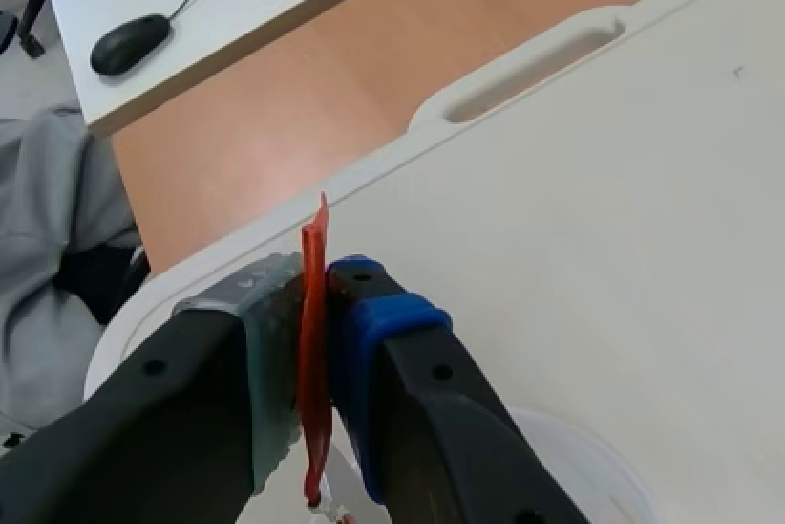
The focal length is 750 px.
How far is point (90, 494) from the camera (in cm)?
7.0
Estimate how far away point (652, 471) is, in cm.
26.1
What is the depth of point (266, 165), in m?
0.731
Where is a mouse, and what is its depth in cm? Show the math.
Position in the image: (121, 50)
Opposite edges: (92, 68), (167, 18)
Apparent span = sqrt((167 - 92)**2 + (68 - 18)**2) = 90 px
Physical span ~ 10.6 cm
Depth = focal length * physical span / apparent span = 750 * 10.6 / 90 = 88.3 cm
